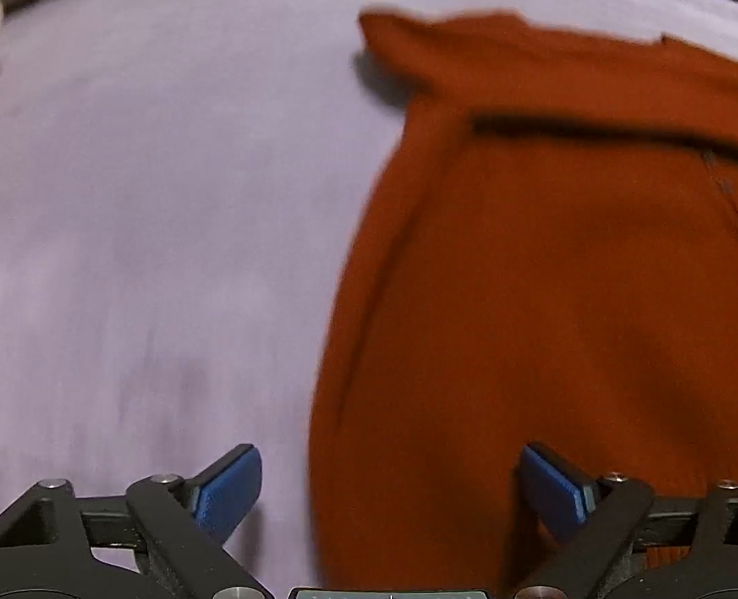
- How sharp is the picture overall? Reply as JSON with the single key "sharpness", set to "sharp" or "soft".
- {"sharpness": "soft"}
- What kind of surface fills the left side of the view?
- It is a pale lilac cloth surface, like a sheet.
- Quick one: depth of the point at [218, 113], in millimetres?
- 331 millimetres
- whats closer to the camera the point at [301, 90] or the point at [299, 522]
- the point at [299, 522]
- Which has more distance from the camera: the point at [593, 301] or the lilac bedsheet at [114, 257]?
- the lilac bedsheet
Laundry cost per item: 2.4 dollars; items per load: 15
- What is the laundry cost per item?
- 2.4 dollars
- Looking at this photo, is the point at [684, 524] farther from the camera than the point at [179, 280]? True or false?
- false
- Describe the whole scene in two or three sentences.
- A rust-coloured garment or piece of fabric, partly folded over, lies on a pale lilac cloth. The two blue-padded jaws of a black gripper reach in from the bottom edge, with one over the lilac cloth and the other over the rust fabric.
